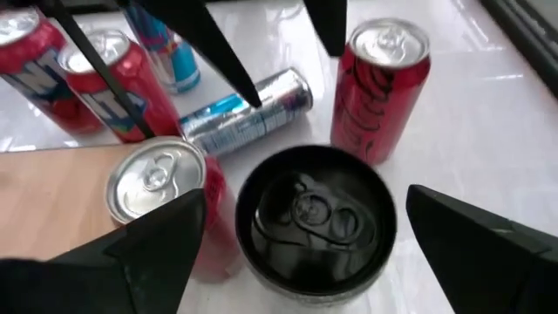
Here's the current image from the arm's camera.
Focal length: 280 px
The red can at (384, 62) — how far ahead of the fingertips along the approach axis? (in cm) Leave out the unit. 10.0
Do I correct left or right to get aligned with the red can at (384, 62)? right
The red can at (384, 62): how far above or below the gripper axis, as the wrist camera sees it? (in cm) up: 4.8
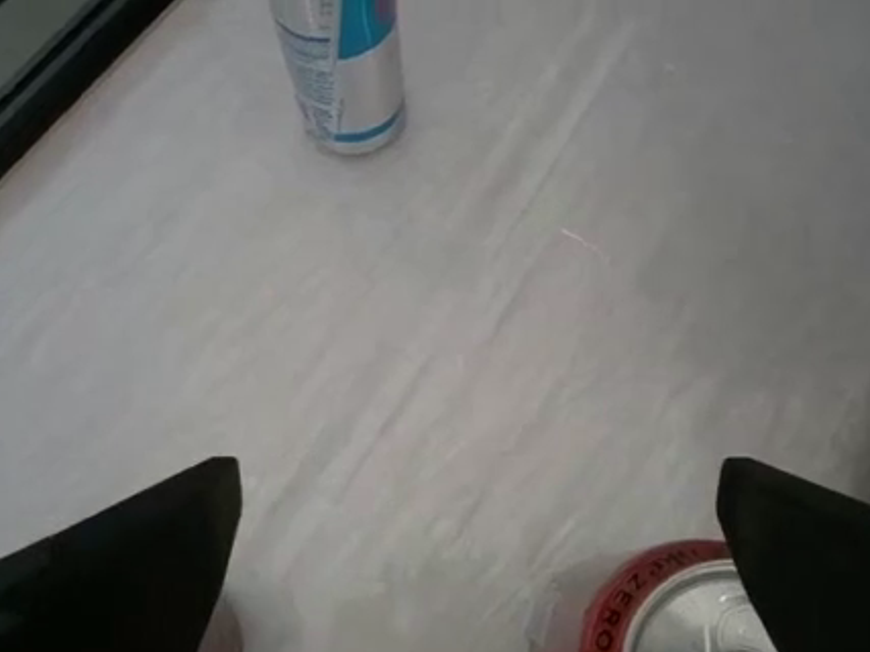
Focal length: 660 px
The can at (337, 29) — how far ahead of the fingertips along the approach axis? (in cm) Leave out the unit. 18.9
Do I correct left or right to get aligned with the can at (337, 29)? left
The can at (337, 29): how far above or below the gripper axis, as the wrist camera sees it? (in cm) up: 9.3
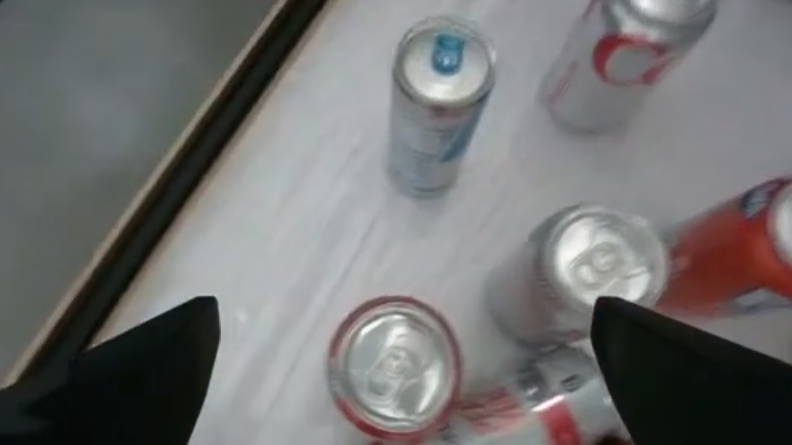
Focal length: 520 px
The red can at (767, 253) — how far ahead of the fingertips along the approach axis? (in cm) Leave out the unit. 13.0
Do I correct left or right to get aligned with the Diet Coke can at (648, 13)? right
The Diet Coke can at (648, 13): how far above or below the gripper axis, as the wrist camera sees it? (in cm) up: 7.0
